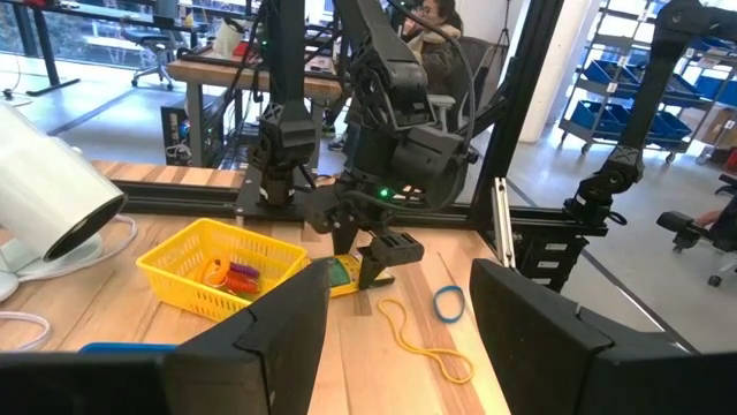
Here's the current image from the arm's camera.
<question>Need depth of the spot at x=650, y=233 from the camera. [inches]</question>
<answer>109.8 inches</answer>
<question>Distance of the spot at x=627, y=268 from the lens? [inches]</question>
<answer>90.6 inches</answer>
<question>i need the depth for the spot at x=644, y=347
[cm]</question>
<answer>5.8 centimeters</answer>
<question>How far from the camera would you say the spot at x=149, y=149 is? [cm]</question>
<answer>272.3 centimeters</answer>
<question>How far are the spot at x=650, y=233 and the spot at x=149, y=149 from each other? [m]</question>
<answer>3.791 meters</answer>
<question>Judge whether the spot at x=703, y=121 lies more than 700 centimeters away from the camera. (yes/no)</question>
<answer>no</answer>
